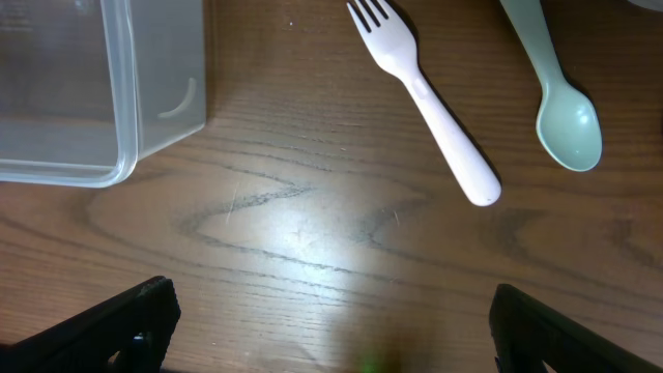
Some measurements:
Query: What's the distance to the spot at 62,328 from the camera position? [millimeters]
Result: 62 millimeters
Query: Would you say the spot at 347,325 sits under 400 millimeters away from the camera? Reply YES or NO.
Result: YES
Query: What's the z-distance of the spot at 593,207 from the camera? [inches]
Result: 8.8 inches
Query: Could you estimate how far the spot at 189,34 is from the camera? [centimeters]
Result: 22.2 centimeters
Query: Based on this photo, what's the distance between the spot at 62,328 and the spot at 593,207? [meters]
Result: 0.279 meters
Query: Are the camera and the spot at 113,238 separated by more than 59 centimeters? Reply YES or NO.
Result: NO
